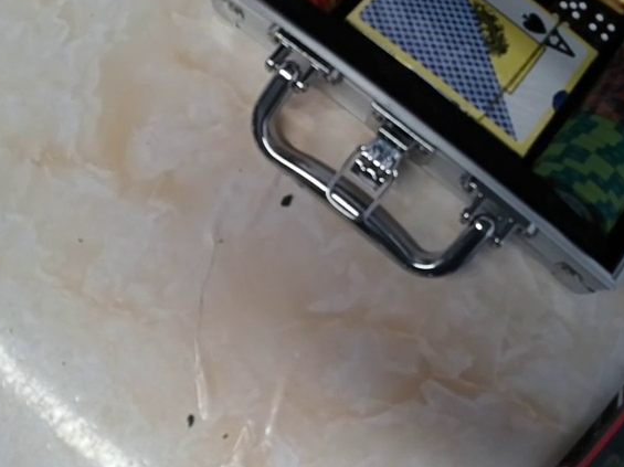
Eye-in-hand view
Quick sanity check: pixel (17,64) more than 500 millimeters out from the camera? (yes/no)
No
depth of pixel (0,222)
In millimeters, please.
225 millimeters
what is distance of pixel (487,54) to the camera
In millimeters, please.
218 millimeters
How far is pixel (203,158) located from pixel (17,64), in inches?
4.0 inches
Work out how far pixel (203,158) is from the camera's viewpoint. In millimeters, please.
233 millimeters
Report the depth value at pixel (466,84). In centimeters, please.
21.6 centimeters
